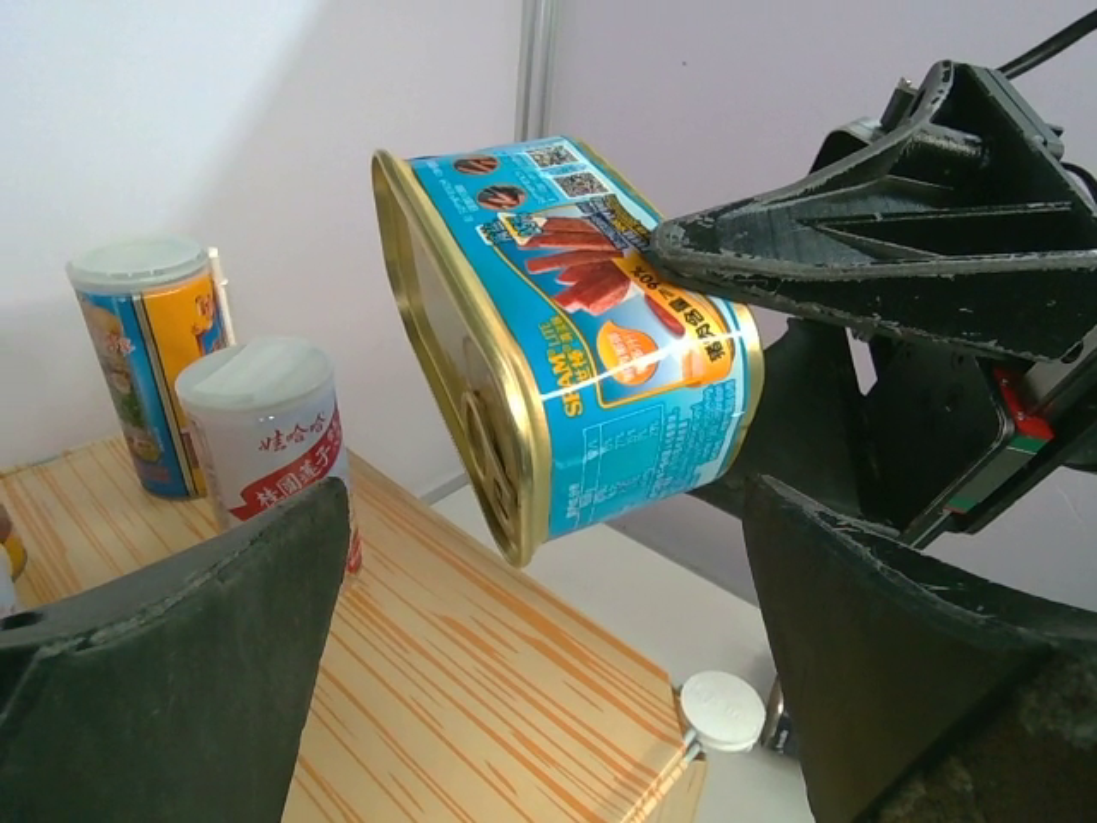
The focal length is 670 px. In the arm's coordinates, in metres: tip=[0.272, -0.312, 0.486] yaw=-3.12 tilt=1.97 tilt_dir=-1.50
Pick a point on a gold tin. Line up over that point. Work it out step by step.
Gold tin: pixel (473, 360)
Going straight down, the gripper lands at: (543, 496)
Error right in the image ≈ -0.016 m
Error up in the image ≈ -0.009 m, after correcting for the viewing angle (in raw pixels, the point is above the landing spot)
Image right, in the arm's axes = (cos(yaw), sin(yaw)) = (cos(-3.12), sin(-3.12)) = (-1.000, -0.022)
Image up, in the arm's axes = (-sin(yaw), cos(yaw)) = (0.022, -1.000)
Move = error right × image right + error up × image up = -0.016 × (-1.000, -0.022) + (-0.009) × (0.022, -1.000) = (0.016, 0.009) m
New position = tip + move = (0.272, -0.312) + (0.016, 0.009) = (0.288, -0.303) m
Length of the move = √(0.016² + 0.009²) = 0.018 m
Already lined up (within 0.02 m)? 0.018 < 0.02, so yes
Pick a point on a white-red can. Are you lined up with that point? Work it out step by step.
White-red can: pixel (261, 407)
Going straight down, the gripper lands at: (543, 496)
Error right in the image ≈ -0.114 m
Error up in the image ≈ 0.120 m
Image right, in the arm's axes = (cos(yaw), sin(yaw)) = (cos(-3.12), sin(-3.12)) = (-1.000, -0.022)
Image up, in the arm's axes = (-sin(yaw), cos(yaw)) = (0.022, -1.000)
Move = error right × image right + error up × image up = -0.114 × (-1.000, -0.022) + 0.120 × (0.022, -1.000) = (0.117, -0.117) m
New position = tip + move = (0.272, -0.312) + (0.117, -0.117) = (0.389, -0.429) m
Length of the move = √(0.117² + (-0.117)²) = 0.165 m
Lined up (within 0.02 m)? 0.165 ≥ 0.02, so no
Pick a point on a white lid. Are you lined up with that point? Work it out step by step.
White lid: pixel (722, 703)
Going straight down, the gripper lands at: (543, 496)
Error right in the image ≈ 0.089 m
Error up in the image ≈ 0.072 m, after correcting for the viewing angle (in raw pixels, the point is below the landing spot)
Image right, in the arm's axes = (cos(yaw), sin(yaw)) = (cos(-3.12), sin(-3.12)) = (-1.000, -0.022)
Image up, in the arm's axes = (-sin(yaw), cos(yaw)) = (0.022, -1.000)
Move = error right × image right + error up × image up = 0.089 × (-1.000, -0.022) + 0.072 × (0.022, -1.000) = (-0.087, -0.074) m
New position = tip + move = (0.272, -0.312) + (-0.087, -0.074) = (0.185, -0.386) m
Length of the move = √((-0.087)² + (-0.074)²) = 0.114 m
Lined up (within 0.02 m)? 0.114 ≥ 0.02, so no
